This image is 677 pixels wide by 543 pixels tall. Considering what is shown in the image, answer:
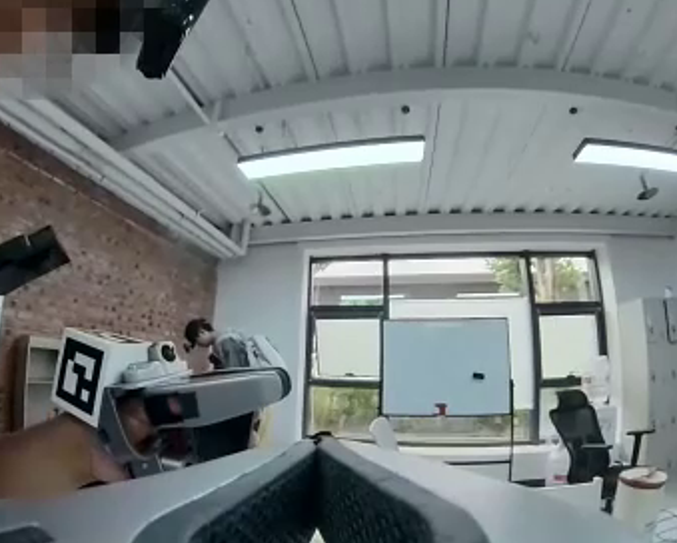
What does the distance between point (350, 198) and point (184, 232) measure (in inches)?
66.42

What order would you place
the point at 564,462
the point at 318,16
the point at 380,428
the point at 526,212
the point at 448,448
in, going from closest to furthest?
the point at 318,16 → the point at 380,428 → the point at 564,462 → the point at 448,448 → the point at 526,212

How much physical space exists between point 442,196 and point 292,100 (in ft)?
6.05

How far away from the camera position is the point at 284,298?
3399mm

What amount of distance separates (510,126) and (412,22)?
3.532 feet

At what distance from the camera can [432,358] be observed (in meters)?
2.63

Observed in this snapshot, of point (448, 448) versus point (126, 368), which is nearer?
point (126, 368)

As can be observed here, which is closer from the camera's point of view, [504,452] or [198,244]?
[504,452]

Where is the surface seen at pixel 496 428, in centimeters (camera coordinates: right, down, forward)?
(171.8, 164.7, 281.8)

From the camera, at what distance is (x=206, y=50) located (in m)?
1.40

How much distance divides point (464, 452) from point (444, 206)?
2467mm

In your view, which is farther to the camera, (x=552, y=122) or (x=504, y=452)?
(x=504, y=452)

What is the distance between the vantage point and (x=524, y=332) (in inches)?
121.18

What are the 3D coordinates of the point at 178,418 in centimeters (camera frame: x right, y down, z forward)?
(-11.0, 10.1, 17.7)

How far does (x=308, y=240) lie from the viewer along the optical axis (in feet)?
11.58

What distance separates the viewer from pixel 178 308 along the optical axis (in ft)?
9.21

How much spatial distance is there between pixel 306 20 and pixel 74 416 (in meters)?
1.78

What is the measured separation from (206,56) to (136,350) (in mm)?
1862

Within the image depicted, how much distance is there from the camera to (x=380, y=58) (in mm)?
1523

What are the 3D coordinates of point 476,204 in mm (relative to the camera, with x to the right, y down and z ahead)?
(1438, -706, 3017)

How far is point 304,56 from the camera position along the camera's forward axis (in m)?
1.49

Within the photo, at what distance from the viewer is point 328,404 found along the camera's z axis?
3295 millimetres

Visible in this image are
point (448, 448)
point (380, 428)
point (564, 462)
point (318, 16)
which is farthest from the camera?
point (448, 448)
